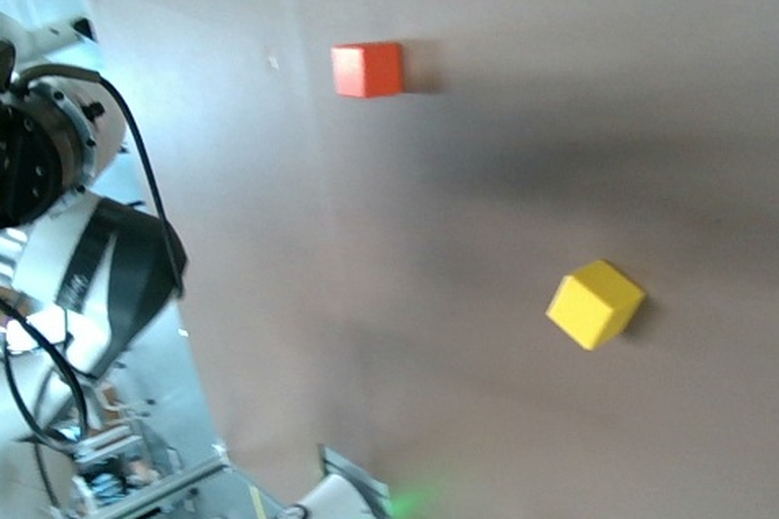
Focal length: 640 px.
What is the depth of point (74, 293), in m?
0.424
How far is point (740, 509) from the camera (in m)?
0.535
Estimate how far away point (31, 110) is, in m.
0.389
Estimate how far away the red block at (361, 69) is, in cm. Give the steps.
True size ≈ 6.9 cm
Edges: (334, 71), (402, 68)
Size in the image = √((402 − 334)² + (71 − 68)²) = 68 px
Depth = focal length × true size / size in the image = 640 × 6.9 / 68 = 64.9 cm
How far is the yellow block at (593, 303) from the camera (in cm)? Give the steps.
True size ≈ 6.6 cm
Edges: (569, 334), (618, 273)
Size in the image = √((618 − 569)² + (334 − 273)²) = 78 px
Depth = focal length × true size / size in the image = 640 × 6.6 / 78 = 54.2 cm
